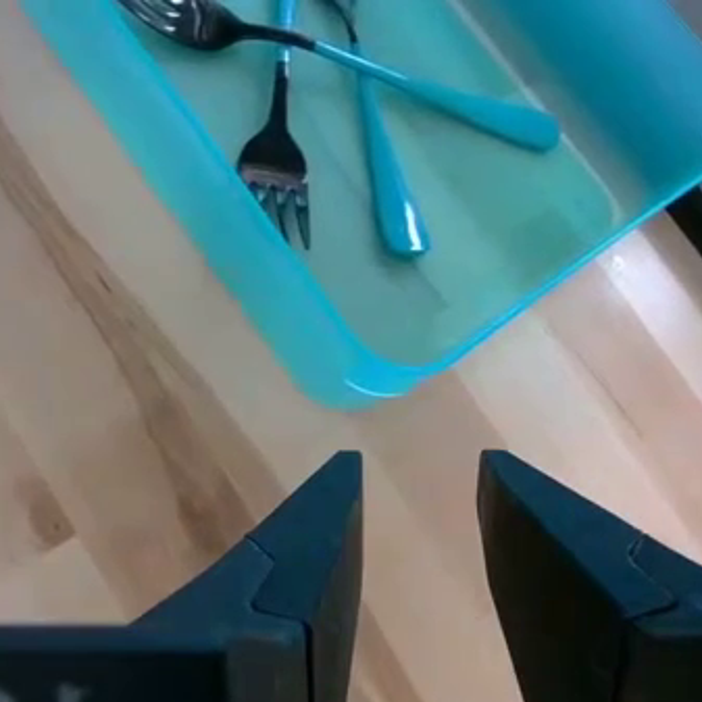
Q1. How far into the scene is the teal handle located at column 400, row 221, counting from the camera (centimeters)?
A1. 25.0 centimeters

Q2. Please check if the fingers are aligned to the teal handle located at column 400, row 221 within 3 centimeters. (Y/N)
A2. Y

